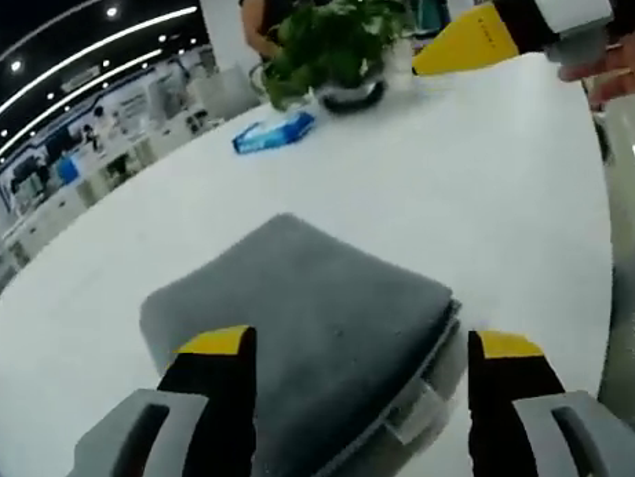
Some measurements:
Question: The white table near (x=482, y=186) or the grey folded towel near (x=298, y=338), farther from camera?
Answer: The white table

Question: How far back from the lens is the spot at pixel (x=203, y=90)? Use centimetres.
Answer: 197.8 cm

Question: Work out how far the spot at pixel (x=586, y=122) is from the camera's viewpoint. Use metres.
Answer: 0.305 m

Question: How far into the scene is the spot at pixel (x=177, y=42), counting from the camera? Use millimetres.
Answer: 4437 mm

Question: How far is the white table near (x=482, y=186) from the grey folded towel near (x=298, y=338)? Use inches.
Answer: 9.4 in

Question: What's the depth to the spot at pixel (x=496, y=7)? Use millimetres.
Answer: 73 mm

